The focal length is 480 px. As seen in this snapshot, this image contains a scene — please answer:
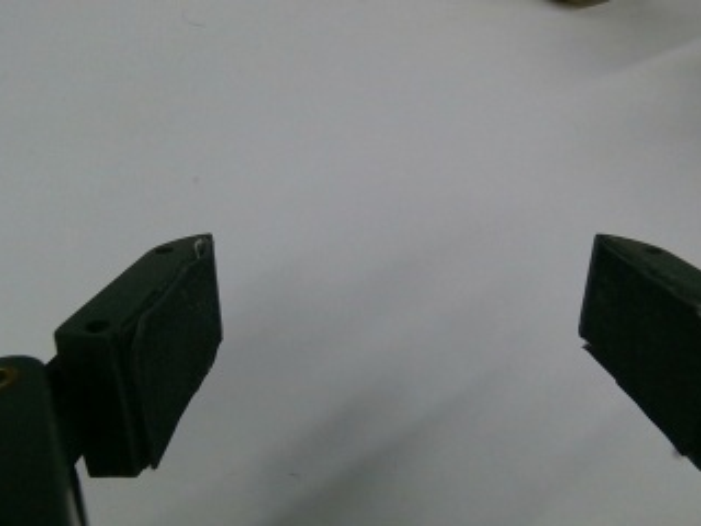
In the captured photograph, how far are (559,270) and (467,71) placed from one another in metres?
0.119

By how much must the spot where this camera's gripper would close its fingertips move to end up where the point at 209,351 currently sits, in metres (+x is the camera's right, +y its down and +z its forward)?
(-0.044, 0.011, -0.014)

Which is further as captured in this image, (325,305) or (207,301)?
(325,305)

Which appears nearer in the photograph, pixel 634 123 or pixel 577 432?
pixel 577 432

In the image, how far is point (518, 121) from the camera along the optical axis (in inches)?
8.49

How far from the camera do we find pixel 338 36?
243 millimetres

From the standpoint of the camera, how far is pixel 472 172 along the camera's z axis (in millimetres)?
196

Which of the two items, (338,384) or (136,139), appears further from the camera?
(136,139)

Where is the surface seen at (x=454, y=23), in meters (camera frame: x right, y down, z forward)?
(0.057, -0.132, 0.258)

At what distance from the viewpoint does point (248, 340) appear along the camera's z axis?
149mm

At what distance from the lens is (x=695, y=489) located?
0.428 feet

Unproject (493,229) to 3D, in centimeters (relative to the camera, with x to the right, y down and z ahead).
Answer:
(5.5, -1.3, 18.0)

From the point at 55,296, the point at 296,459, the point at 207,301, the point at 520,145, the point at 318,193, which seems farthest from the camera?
the point at 520,145

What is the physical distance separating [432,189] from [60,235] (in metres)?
0.136

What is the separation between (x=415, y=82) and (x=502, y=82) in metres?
0.045

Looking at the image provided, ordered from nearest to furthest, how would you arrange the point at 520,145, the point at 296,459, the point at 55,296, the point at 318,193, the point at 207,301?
the point at 207,301
the point at 296,459
the point at 55,296
the point at 318,193
the point at 520,145

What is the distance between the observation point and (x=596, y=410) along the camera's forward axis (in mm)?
142

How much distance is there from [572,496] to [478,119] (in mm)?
156

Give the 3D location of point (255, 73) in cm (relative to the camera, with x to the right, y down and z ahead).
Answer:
(-4.4, -8.8, 22.2)

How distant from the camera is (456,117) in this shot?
0.703 ft

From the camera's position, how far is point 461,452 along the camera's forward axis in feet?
0.439

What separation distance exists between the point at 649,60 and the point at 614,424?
0.213m

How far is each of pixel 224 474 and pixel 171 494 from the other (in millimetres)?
14

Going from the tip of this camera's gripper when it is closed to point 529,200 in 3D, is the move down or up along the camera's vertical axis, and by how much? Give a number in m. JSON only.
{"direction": "up", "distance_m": 0.033}

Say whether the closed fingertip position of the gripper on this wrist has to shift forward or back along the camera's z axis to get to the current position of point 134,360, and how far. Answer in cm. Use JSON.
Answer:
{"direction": "back", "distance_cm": 4.2}

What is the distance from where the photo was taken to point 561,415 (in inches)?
5.55

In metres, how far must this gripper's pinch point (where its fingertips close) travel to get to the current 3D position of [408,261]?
0.057
